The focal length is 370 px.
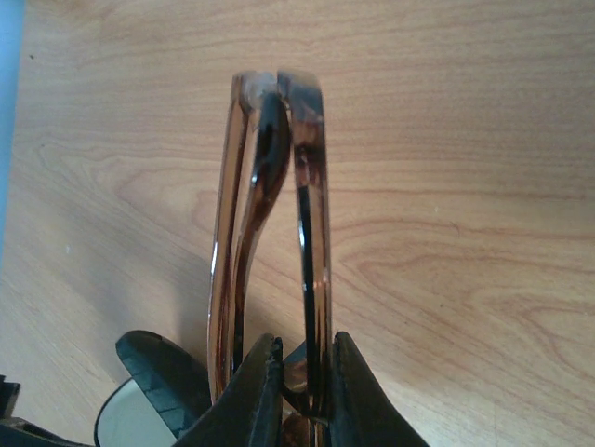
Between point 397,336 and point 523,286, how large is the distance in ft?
0.17

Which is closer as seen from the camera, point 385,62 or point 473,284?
point 473,284

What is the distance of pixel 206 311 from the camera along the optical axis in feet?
0.76

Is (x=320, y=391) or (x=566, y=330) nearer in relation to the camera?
(x=320, y=391)

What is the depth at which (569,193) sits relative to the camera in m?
0.12

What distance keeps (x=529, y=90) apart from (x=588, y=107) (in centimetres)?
1.8

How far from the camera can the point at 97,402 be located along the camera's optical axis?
325 mm

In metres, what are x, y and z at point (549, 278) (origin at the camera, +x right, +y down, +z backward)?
(0.086, 0.019, -0.122)

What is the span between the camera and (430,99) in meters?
0.15

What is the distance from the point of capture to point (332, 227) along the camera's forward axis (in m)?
0.18

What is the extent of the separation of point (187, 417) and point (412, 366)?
0.10 m

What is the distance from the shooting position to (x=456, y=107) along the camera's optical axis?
0.14 meters

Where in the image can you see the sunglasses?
[307,233]

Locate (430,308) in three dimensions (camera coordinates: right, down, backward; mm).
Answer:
(54, 35, -146)

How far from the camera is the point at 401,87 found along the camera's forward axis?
0.15 m

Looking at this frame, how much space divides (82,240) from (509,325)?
36.0 centimetres

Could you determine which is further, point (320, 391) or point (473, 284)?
point (473, 284)

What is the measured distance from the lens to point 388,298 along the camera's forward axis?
0.16 m
